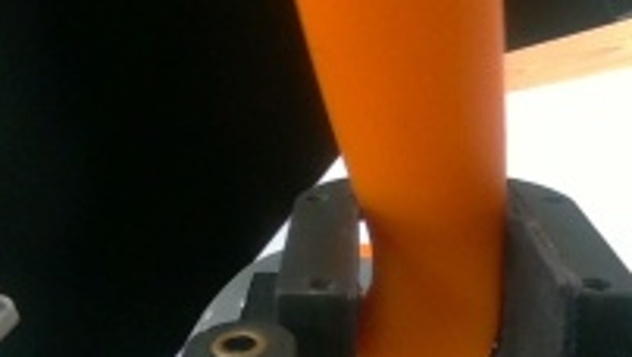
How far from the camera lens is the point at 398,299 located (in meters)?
0.10

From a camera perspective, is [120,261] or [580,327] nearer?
[580,327]

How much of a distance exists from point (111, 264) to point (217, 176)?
19.8cm

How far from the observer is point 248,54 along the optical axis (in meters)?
1.06

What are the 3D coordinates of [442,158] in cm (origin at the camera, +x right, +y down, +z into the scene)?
(1.7, -0.3, 8.8)

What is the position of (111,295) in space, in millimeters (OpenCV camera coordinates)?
(-284, 165, 968)

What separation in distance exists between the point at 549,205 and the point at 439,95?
0.02m

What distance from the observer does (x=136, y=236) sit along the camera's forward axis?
98.3cm

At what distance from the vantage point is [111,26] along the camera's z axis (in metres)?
0.97

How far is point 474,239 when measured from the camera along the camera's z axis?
0.304ft

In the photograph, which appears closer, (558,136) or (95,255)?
(558,136)

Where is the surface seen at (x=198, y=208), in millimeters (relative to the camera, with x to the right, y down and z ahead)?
(-172, 45, 1025)

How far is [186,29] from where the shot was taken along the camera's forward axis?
1017mm

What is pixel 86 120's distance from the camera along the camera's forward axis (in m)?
0.95

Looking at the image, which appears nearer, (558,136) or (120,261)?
(558,136)

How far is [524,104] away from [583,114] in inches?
2.57

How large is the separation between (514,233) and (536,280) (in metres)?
0.01

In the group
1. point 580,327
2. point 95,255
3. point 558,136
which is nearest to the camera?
point 580,327

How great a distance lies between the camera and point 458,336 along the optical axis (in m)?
0.10

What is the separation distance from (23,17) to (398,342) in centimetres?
93.8

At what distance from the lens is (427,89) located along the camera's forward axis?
85 millimetres

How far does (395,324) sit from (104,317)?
0.94 metres

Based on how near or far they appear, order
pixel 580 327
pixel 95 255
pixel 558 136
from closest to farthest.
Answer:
pixel 580 327
pixel 558 136
pixel 95 255
